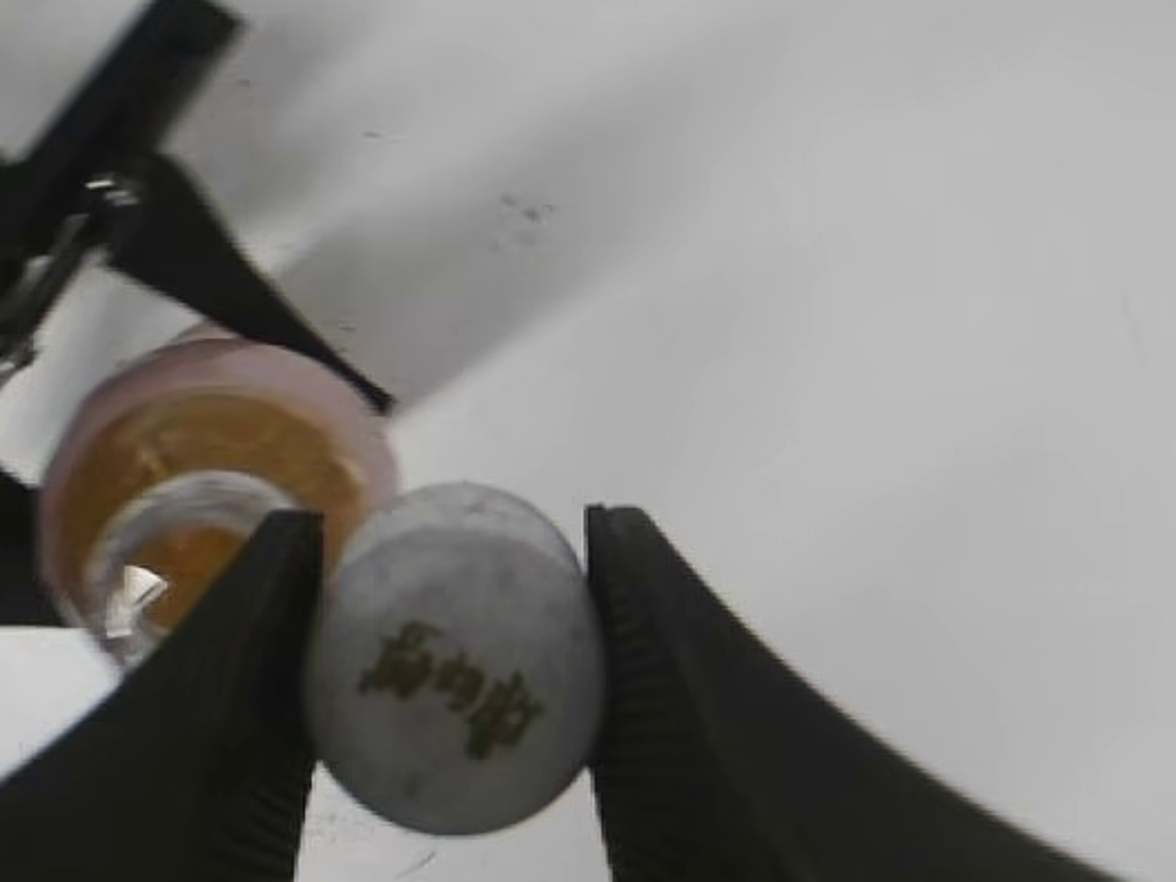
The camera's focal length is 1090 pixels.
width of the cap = 2.8 cm
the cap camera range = 10.1 cm
